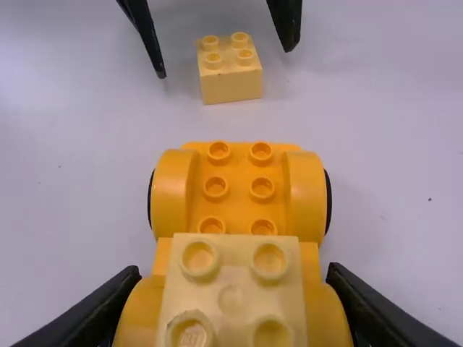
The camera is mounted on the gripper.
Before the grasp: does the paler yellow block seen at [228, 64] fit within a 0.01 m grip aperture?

No

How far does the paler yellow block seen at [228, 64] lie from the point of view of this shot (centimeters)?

Roughly 14.4 cm

